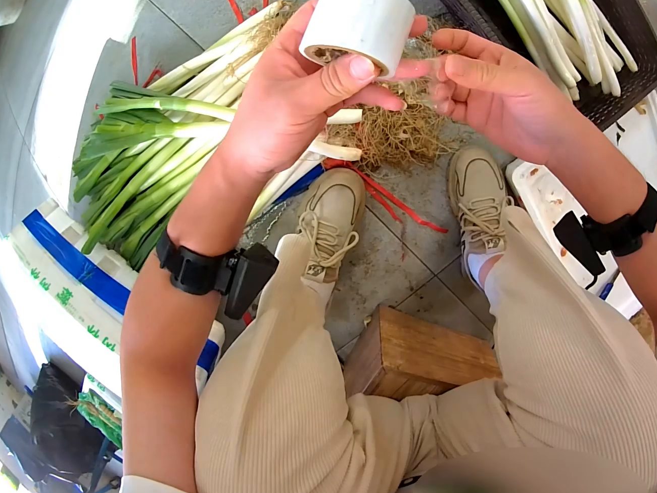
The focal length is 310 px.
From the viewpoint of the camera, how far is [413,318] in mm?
649

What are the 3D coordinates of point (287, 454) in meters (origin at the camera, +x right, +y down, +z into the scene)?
(-0.038, 0.155, 0.197)

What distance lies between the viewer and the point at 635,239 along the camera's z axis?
0.549 ft

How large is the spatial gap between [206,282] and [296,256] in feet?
0.444

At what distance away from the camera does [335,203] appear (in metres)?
0.517

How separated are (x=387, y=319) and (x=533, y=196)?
375 millimetres

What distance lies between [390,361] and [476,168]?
0.360 m

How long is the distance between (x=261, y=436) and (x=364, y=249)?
1.453ft

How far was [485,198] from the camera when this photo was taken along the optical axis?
1.545 ft

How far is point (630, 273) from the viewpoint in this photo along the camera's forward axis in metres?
0.198

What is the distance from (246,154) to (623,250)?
319mm

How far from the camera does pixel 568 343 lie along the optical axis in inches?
7.91

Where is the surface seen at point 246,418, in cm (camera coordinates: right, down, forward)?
(-6.9, 13.0, 20.9)

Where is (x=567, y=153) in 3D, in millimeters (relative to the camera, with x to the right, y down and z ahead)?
(181, -75, 181)

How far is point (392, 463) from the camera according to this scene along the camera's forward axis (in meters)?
0.281

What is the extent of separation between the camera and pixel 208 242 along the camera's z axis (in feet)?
0.764

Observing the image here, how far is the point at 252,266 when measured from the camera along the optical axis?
0.256 m
